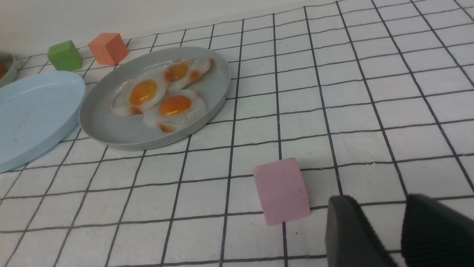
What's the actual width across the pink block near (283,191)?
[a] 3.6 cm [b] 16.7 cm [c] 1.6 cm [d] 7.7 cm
a
